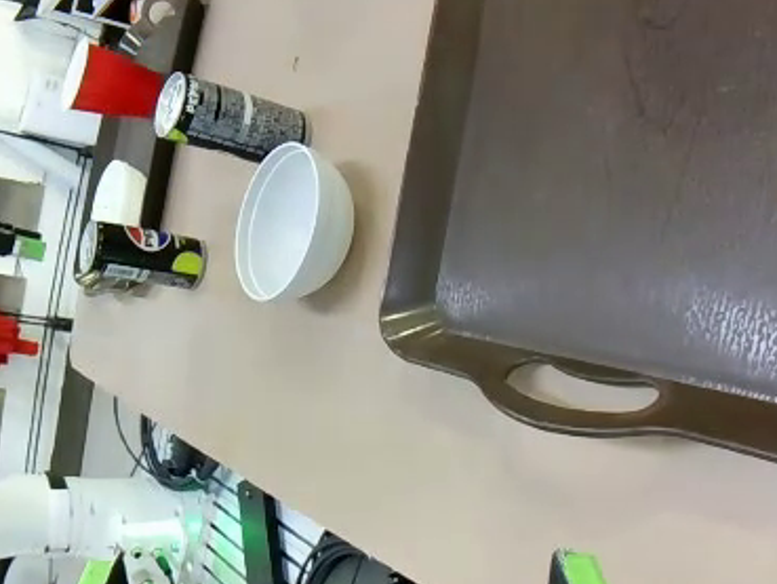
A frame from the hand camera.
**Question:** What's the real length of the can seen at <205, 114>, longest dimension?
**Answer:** 12.1 centimeters

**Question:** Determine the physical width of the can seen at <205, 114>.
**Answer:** 4.7 centimeters

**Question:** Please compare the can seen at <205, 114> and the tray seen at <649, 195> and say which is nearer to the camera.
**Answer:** the tray

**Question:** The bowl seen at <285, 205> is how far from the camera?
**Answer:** 57.2 centimeters

